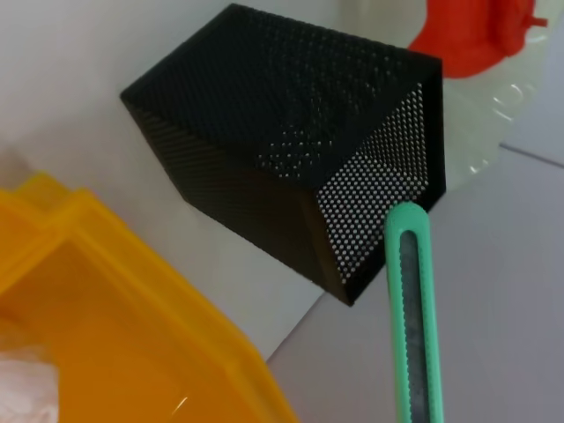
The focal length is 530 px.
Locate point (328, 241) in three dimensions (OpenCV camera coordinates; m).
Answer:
(0.014, 0.010, 0.181)

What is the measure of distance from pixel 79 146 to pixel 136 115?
0.086ft

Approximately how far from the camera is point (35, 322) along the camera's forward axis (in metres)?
0.24

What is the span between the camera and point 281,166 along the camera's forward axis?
0.17 metres

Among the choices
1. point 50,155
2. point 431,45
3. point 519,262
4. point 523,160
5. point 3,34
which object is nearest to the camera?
point 3,34

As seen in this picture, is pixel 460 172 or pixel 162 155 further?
pixel 460 172

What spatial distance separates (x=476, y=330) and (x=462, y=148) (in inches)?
5.20

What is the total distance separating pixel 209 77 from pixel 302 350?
9.76 inches

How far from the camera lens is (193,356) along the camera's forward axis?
0.558 feet

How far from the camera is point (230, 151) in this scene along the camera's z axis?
184 mm

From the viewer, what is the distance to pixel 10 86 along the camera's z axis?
0.630ft

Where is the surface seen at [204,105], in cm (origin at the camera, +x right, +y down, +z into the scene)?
(-3.2, -4.1, 20.3)

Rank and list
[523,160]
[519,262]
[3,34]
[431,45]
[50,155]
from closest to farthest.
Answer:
[3,34], [50,155], [431,45], [519,262], [523,160]

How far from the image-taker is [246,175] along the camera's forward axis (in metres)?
0.19

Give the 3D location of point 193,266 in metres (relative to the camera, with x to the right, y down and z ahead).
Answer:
(-0.053, 0.030, 0.300)

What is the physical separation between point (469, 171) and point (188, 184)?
23.8cm

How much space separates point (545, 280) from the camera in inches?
14.89

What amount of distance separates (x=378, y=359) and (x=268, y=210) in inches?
8.80

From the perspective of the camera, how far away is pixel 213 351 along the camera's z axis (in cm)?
15.3

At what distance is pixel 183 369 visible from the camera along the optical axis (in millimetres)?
312

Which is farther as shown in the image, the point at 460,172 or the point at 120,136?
the point at 460,172

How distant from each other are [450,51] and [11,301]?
0.27 m

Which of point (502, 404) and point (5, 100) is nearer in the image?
point (5, 100)
